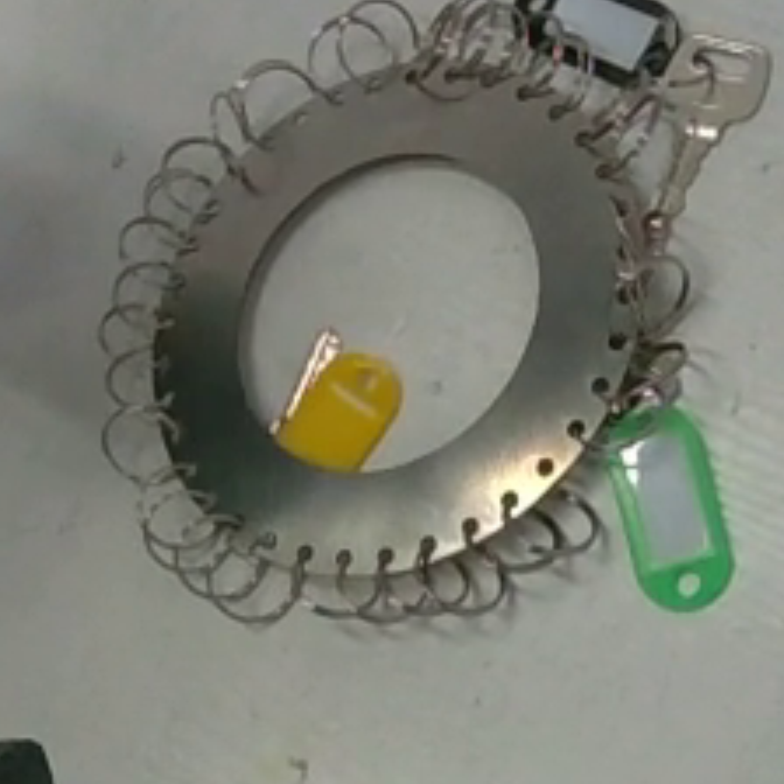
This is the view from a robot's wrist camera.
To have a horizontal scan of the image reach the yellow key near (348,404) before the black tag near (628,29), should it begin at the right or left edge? left
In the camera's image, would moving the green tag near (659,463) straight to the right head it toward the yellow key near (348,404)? no
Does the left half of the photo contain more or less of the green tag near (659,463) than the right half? less
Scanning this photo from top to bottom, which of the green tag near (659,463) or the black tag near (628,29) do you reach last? the green tag
